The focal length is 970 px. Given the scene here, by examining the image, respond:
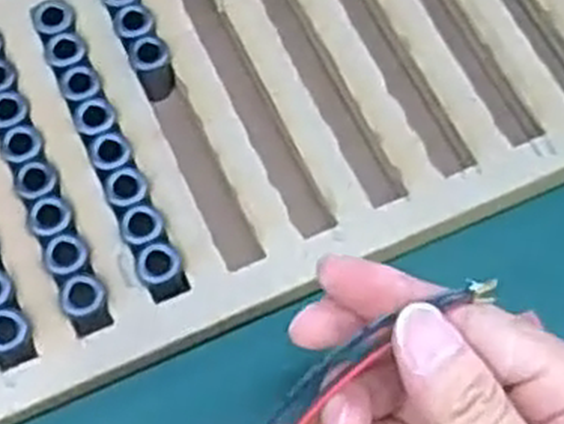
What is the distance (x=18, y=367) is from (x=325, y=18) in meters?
0.192

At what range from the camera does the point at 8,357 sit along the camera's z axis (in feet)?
1.199

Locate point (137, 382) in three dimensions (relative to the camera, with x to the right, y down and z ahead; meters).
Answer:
(-0.057, 0.067, 0.383)

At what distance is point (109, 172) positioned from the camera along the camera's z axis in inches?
15.31

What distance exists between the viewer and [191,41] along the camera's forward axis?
1.363ft

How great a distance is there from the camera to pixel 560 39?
423 millimetres

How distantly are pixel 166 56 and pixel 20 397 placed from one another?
0.151m

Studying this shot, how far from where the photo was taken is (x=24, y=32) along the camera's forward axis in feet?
1.358

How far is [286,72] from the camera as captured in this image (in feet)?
1.354

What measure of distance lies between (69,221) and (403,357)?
15.6 centimetres

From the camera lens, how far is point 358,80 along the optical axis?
0.412m

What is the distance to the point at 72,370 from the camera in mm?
370

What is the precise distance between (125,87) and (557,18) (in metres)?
0.190

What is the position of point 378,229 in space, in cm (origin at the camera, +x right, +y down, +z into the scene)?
(3.8, 0.7, 38.5)

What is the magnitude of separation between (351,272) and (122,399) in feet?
0.428

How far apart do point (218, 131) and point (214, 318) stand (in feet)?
0.254

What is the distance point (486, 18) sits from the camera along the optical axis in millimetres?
423

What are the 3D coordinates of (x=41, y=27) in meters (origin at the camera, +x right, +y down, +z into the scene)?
(-0.104, -0.079, 0.414)
